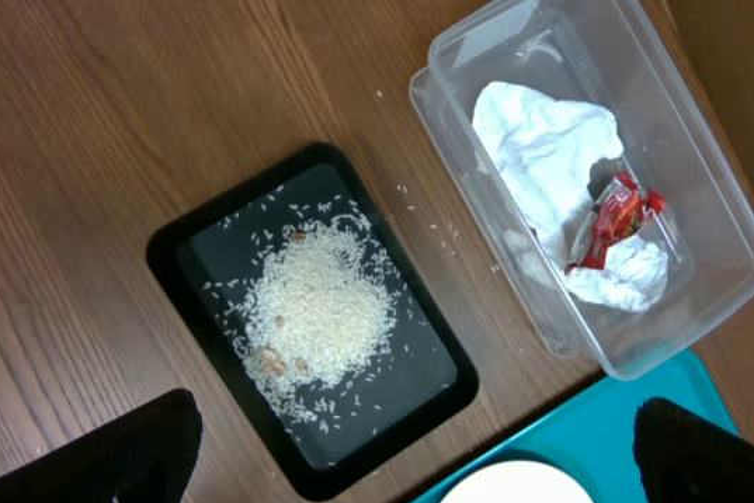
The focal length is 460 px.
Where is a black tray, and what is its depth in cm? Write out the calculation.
Location: (201, 247)
Endpoints: (232, 188), (400, 449)
Apparent size = sqrt((400 - 232)^2 + (449 - 188)^2) = 310 px
Actual size ≈ 28.9 cm
Distance from the camera = focal length * actual size / apparent size = 460 * 28.9 / 310 = 42.9 cm
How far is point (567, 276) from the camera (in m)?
0.436
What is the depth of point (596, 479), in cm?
47.0
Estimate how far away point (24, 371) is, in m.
0.383
